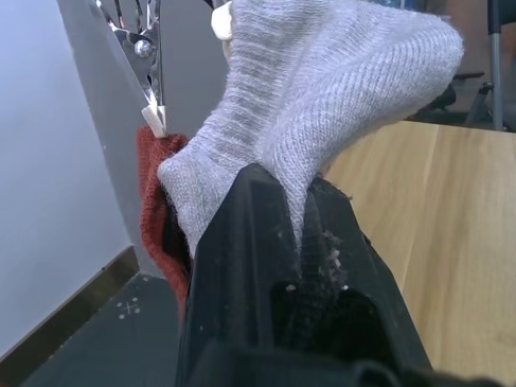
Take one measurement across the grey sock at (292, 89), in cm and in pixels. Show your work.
Real span ≈ 7.3 cm
Edges: (177, 213), (373, 4)
Span in the image = √((373 - 177)² + (213 - 4)²) = 287 px
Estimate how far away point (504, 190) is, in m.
0.400
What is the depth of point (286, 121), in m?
0.094
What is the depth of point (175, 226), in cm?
12.7
